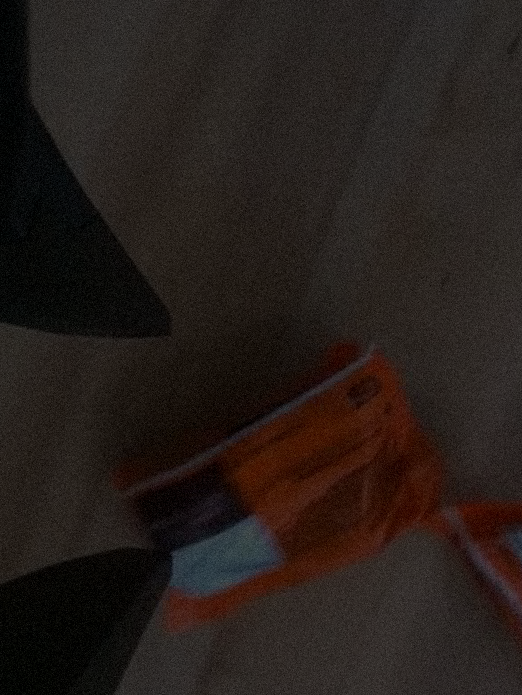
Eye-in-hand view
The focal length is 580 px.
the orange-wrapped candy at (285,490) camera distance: 14 cm
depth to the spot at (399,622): 16 cm
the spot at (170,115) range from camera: 16 cm
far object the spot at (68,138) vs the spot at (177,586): the spot at (68,138)
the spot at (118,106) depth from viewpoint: 16 cm
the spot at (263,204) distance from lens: 16 cm
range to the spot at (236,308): 16 cm
